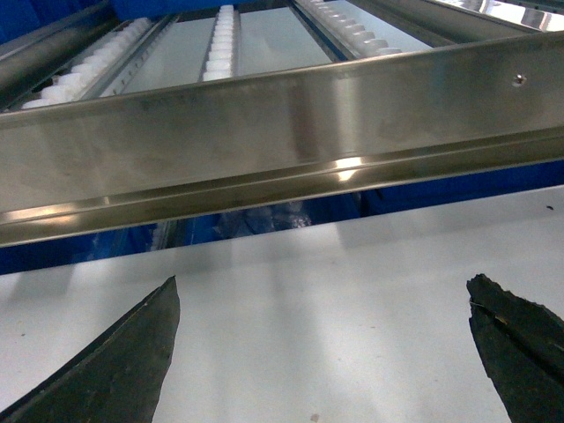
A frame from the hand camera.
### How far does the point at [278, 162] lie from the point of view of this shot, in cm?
24.5

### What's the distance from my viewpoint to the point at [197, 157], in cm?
23.5

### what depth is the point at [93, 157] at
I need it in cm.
22.7

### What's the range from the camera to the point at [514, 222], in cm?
34.2

